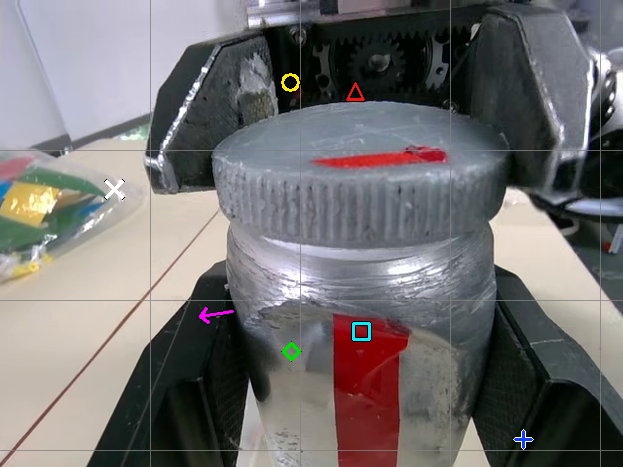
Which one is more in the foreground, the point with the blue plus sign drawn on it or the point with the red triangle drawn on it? The point with the blue plus sign drawn on it
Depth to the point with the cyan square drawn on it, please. ~5.9 cm
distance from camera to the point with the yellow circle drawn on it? ~10.3 cm
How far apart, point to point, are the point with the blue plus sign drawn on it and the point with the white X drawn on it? ~43.6 cm
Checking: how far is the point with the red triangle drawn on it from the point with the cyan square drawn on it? ~7.1 cm
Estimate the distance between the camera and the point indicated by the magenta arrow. ~6.8 cm
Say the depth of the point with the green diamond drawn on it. ~6.5 cm
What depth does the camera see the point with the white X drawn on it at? ~41.2 cm
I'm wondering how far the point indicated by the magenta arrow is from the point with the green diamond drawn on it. ~1.7 cm
